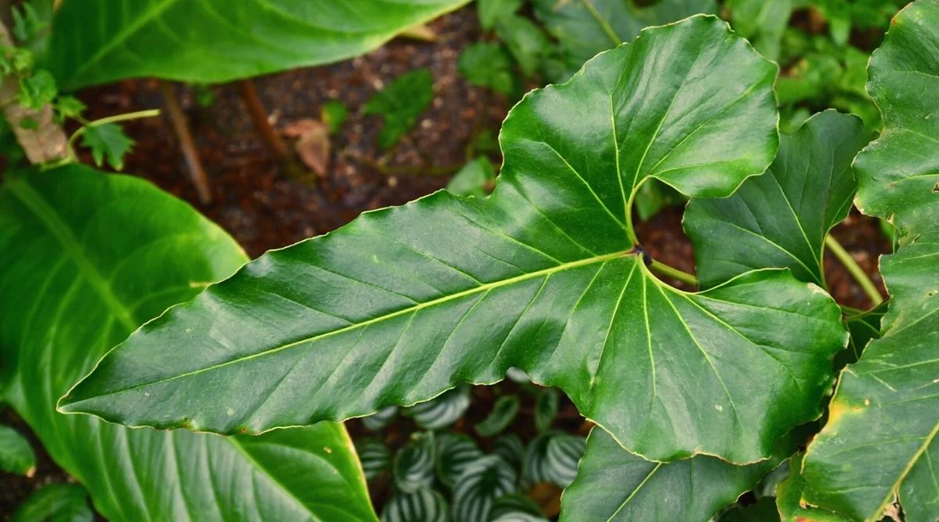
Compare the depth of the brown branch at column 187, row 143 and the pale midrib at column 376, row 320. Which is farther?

the brown branch

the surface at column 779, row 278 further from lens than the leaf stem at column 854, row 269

nope

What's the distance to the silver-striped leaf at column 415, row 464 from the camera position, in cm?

54.8 cm

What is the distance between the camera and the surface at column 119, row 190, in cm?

49.8 cm

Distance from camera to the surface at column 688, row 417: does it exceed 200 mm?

yep

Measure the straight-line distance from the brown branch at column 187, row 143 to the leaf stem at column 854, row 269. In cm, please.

41.8 cm

